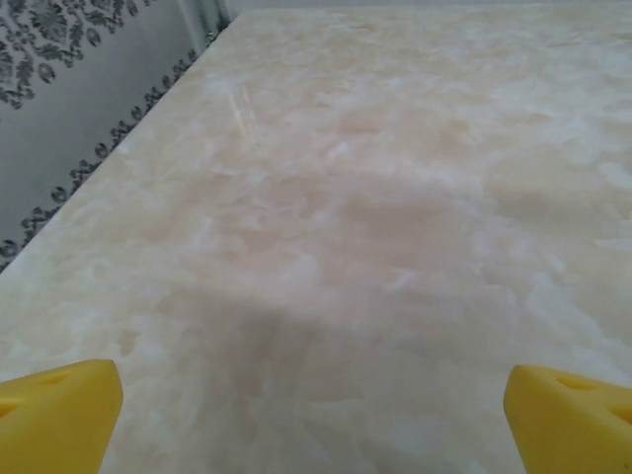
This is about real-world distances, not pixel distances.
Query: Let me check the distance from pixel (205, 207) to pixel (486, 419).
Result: Around 7.3 inches.
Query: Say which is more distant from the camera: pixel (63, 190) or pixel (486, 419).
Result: Pixel (63, 190) lies farther out.
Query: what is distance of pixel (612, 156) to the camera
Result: Maybe 8.5 inches.
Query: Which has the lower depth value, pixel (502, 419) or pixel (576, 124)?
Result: Pixel (502, 419).
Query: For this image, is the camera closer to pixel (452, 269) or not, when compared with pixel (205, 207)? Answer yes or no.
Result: Yes
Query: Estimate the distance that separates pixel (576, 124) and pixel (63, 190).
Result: Close to 15.5 inches.
